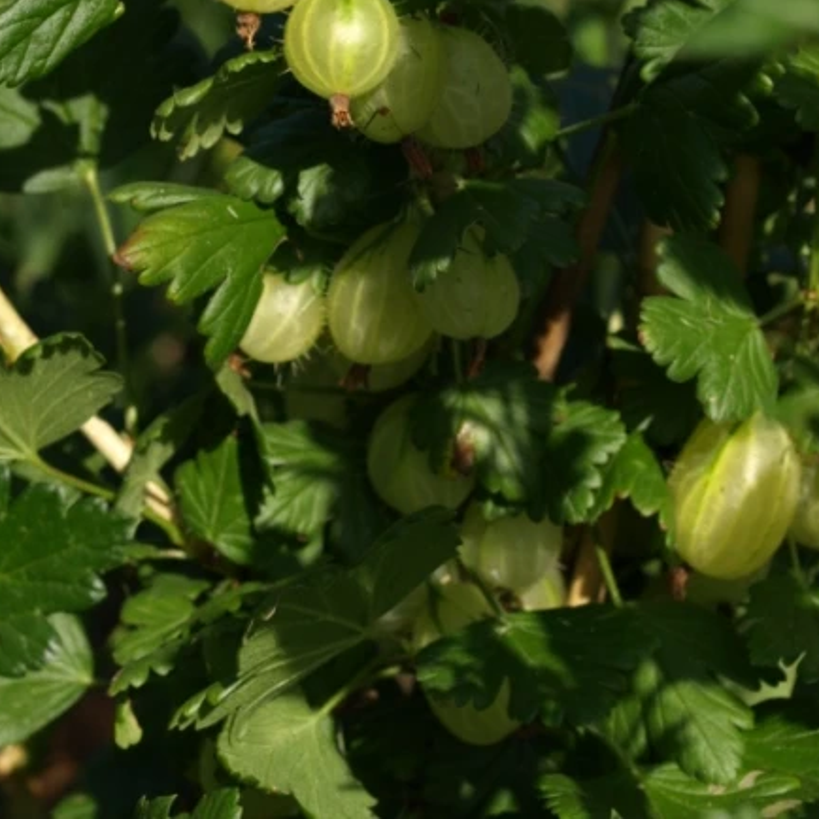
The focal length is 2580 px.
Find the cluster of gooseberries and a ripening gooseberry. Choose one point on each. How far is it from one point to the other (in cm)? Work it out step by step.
Cluster of gooseberries: pixel (376, 265), depth ≈ 33.3 cm
Ripening gooseberry: pixel (451, 621), depth ≈ 35.2 cm
Offset across the image ≈ 5.1 cm
Depth offset = 35.2 − 33.3 = 1.9 cm
Distance = √(offset across the image² + depth offset²) = √(5.1² + 1.9²) = 5.4 cm
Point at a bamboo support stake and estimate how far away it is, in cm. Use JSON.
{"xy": [608, 153], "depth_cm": 36.3}
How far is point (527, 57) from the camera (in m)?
0.364
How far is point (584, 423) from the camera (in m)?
0.344
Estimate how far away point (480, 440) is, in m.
0.336
